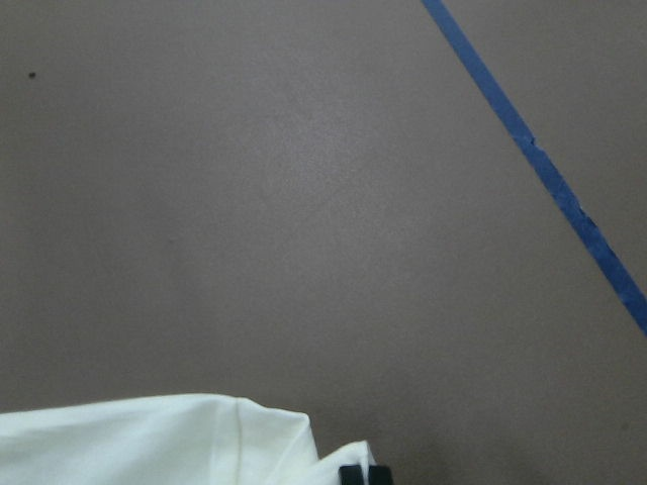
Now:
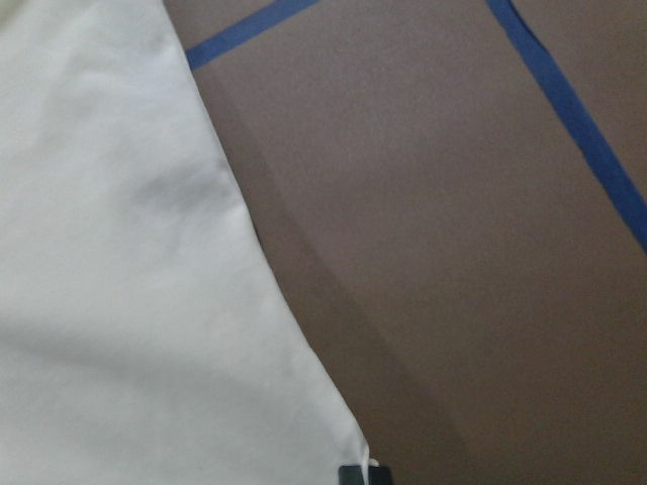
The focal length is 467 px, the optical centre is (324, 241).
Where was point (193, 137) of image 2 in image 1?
out of view
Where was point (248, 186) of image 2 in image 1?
out of view
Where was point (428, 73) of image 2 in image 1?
out of view
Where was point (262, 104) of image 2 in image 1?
out of view
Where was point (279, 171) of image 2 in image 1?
out of view
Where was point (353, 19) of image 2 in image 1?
out of view
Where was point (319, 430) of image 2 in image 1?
out of view
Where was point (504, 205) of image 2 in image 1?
out of view
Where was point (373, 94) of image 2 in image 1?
out of view
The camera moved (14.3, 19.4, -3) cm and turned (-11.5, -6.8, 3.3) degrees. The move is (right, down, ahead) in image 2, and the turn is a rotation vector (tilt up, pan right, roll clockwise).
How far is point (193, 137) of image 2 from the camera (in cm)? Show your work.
Match in image 1: out of view, so can't triangulate
Depth by eye: about 19.9 cm
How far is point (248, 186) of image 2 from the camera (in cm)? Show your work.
Match in image 1: out of view, so can't triangulate
Depth by eye: about 19.3 cm
